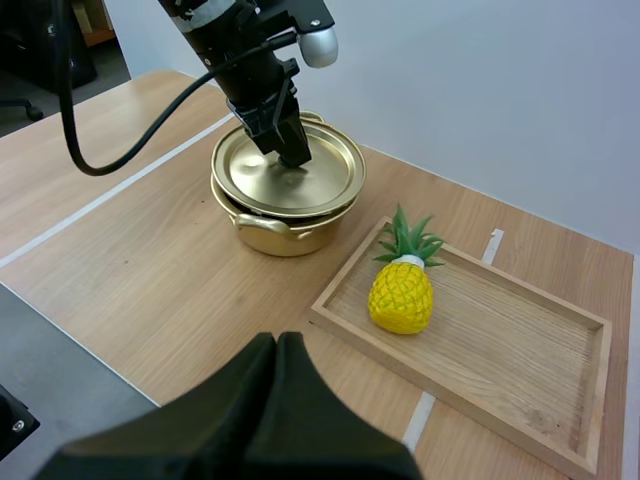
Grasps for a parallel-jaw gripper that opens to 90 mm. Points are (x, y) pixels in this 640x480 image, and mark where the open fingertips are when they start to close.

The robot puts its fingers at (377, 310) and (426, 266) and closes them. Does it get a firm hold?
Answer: No

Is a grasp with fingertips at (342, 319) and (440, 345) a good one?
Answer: No

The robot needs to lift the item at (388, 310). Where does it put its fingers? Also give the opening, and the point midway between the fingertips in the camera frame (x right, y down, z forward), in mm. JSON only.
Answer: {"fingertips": [[360, 260], [441, 294]], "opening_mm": 87, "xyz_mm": [76, 34, 391]}

